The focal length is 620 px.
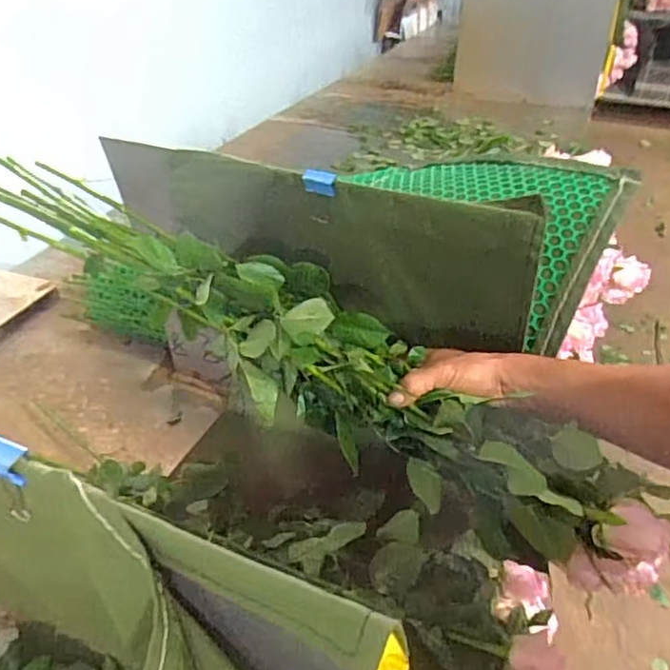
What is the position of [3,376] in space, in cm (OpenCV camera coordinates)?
(-52.0, 6.5, 96.8)

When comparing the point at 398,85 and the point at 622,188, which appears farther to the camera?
the point at 398,85

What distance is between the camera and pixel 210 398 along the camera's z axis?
0.935 meters

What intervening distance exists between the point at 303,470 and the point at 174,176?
1.292 ft

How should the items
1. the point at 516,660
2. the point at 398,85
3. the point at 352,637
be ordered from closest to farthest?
the point at 352,637 < the point at 516,660 < the point at 398,85

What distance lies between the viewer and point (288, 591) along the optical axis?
28.3cm

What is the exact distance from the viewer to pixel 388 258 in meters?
0.664

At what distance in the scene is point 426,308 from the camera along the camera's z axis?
68.2 centimetres

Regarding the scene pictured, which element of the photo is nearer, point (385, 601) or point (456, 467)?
point (456, 467)

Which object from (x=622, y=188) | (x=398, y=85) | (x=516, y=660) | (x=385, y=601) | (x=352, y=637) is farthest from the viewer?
(x=398, y=85)

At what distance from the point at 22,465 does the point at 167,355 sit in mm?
681

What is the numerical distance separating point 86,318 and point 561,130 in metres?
1.426

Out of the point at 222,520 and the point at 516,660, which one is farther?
the point at 222,520

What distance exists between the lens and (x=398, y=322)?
708mm

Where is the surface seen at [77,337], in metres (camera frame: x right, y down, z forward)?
(-0.435, 0.004, 1.043)

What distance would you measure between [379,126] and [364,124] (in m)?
0.045

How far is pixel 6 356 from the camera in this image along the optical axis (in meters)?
1.001

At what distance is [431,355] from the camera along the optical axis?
1.984 feet

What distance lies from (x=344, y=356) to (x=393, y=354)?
5.4 cm

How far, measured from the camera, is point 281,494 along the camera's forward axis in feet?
2.544

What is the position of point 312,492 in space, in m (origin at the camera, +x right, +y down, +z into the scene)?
(-0.028, 0.195, 0.774)

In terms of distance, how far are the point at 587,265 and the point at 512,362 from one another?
0.526 feet

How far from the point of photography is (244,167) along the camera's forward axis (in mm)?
665
